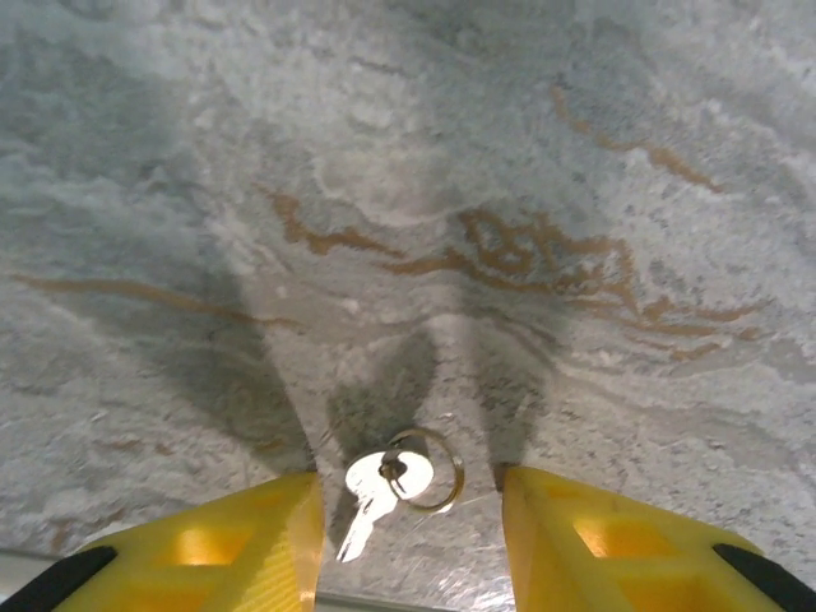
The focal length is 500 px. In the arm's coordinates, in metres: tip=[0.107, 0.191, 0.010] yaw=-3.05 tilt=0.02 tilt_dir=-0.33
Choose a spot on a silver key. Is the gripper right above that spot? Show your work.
Silver key: at (376, 491)
Spot straight below the gripper: (415, 495)
Error right in the image ≈ -0.007 m
Error up in the image ≈ 0.002 m
Image right, in the arm's axes = (cos(yaw), sin(yaw)) = (cos(-3.05), sin(-3.05)) = (-0.996, -0.091)
Image up, in the arm's axes = (-sin(yaw), cos(yaw)) = (0.091, -0.996)
Move = error right · image right + error up · image up = -0.007 · (-0.996, -0.091) + 0.002 · (0.091, -0.996) = (0.007, -0.001) m
New position = tip + move = (0.107, 0.191) + (0.007, -0.001) = (0.114, 0.190) m
Distance to move = √(0.007² + (-0.001)²) = 0.007 m
Lined up (within 0.02 m)? 0.007 < 0.02, so yes
